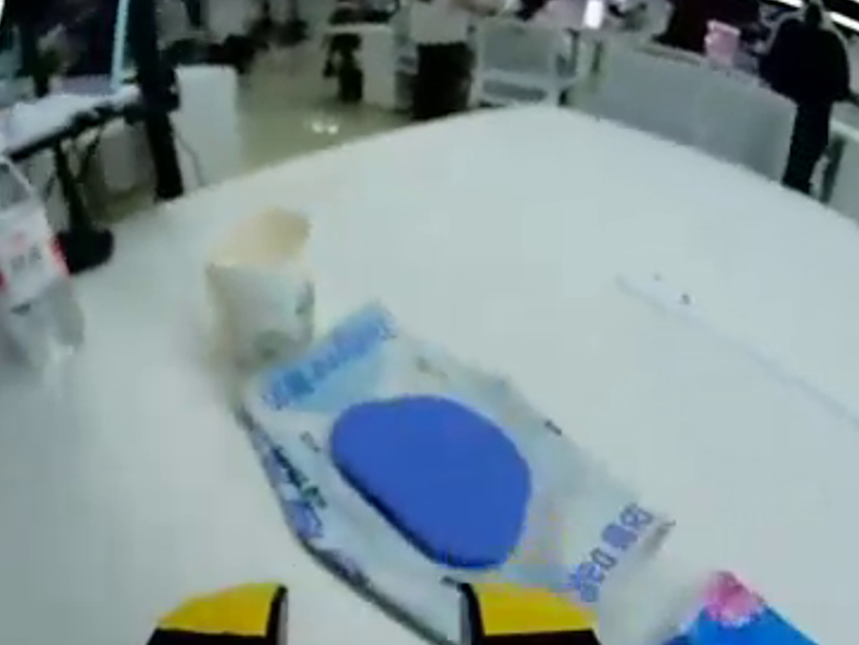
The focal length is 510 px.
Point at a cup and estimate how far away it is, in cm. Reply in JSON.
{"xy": [255, 272], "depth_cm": 24.8}
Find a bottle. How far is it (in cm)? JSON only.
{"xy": [17, 253], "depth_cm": 26.3}
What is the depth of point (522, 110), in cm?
85.0
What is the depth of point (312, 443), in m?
0.248
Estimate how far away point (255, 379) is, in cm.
27.2
